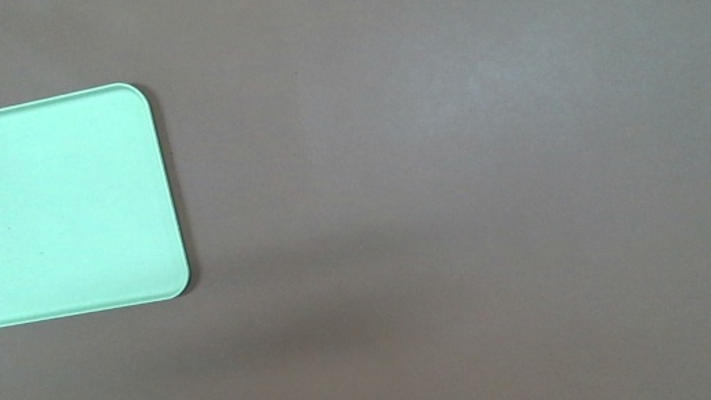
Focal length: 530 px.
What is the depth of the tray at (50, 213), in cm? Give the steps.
Actual span: about 26.8 cm
Opposite edges: (24, 104), (60, 315)
Span in the image = sqrt((60 - 24)^2 + (315 - 104)^2) = 214 px
Depth = focal length * actual span / span in the image = 530 * 26.8 / 214 = 66.4 cm
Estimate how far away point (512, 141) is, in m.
0.595
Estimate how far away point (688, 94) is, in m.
0.569
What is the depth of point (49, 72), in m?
0.625
